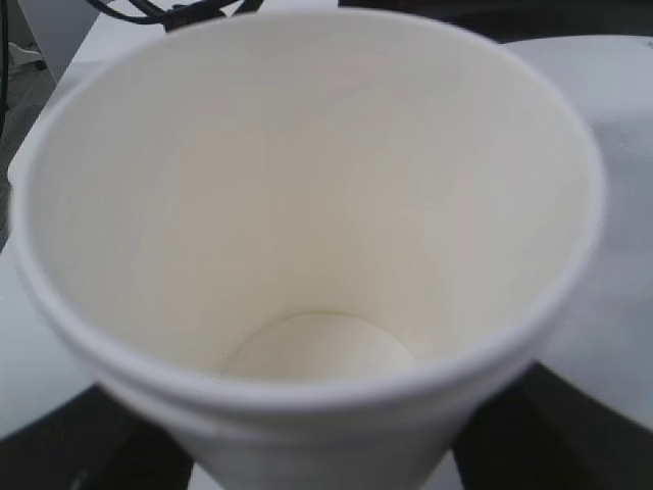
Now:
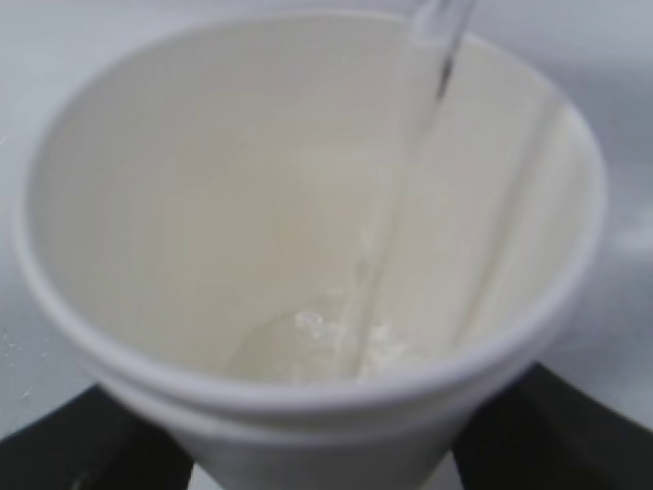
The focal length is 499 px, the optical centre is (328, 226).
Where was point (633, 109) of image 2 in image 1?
[635, 168]
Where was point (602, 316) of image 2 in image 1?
[631, 363]
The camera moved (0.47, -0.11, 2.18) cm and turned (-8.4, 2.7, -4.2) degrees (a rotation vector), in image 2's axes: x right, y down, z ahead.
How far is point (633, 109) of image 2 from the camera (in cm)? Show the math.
Same point in image 1: (635, 168)
Lens distortion: small
With the camera's turn undone = (635, 168) rotated by (8.4, -2.7, 4.2) degrees = (617, 117)
Disparity in x = 617 - 633 = -16 px
Pixels from centre = 617 - 328 = 289 px
Depth = (focal length · move right - pixels from centre · move ahead) / disparity = (499 · 0.47 - 289 · 2.18) / (-16) = (234.53 - 630.02) / (-16) = -395.49 / (-16) = 24.7 cm
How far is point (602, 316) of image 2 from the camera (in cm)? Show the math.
Same point in image 1: (631, 363)
Lens distortion: small
With the camera's turn undone = (631, 363) rotated by (8.4, -2.7, 4.2) degrees = (583, 304)
Disparity in x = 583 - 602 = -19 px
Pixels from centre = 583 - 328 = 255 px
Depth = (focal length · move right - pixels from centre · move ahead) / disparity = (499 · 0.47 - 255 · 2.18) / (-19) = (234.53 - 555.9) / (-19) = -321.37 / (-19) = 16.9 cm
